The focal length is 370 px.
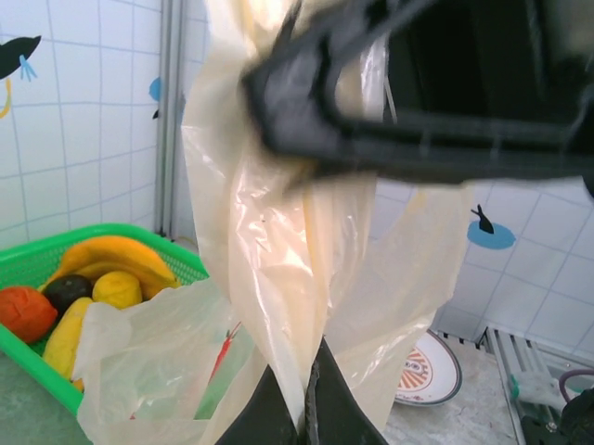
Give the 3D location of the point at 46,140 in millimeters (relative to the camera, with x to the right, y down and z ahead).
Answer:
(-369, -124, 533)

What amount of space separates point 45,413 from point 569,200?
2.629 feet

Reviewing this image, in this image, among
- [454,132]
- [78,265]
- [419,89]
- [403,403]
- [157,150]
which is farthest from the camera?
[157,150]

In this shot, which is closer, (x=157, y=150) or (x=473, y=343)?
(x=473, y=343)

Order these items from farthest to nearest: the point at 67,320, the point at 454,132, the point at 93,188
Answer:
the point at 93,188 → the point at 67,320 → the point at 454,132

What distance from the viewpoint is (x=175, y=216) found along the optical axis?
33.60 inches

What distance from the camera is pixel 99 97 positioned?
23.58 inches

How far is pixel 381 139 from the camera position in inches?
2.55

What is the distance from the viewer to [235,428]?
54mm

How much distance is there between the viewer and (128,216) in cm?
75.1

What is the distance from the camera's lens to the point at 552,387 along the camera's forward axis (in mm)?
551

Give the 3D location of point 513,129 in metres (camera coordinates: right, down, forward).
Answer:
(0.042, -0.018, 0.069)

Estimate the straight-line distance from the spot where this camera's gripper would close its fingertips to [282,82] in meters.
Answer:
0.07

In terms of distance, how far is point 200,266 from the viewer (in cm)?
55.5

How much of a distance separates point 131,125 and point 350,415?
74.0 centimetres

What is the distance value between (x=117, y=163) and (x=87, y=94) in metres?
0.14

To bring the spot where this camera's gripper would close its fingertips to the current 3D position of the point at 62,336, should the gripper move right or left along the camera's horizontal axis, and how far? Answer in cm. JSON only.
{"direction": "left", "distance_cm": 28.7}

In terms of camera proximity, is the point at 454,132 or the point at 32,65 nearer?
the point at 454,132

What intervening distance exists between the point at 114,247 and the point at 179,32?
0.43 metres

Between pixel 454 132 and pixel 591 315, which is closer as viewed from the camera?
pixel 454 132

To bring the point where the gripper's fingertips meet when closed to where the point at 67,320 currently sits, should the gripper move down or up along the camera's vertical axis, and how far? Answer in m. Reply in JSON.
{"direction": "down", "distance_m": 0.090}

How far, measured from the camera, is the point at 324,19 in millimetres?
58

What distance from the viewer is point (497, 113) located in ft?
0.28

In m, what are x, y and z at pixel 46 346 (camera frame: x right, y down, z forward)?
(-0.299, 0.146, 0.432)

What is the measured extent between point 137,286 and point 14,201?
21.0 cm

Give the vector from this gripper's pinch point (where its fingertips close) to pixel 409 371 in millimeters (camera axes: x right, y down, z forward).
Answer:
(173, 193, 459)

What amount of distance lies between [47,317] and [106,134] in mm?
325
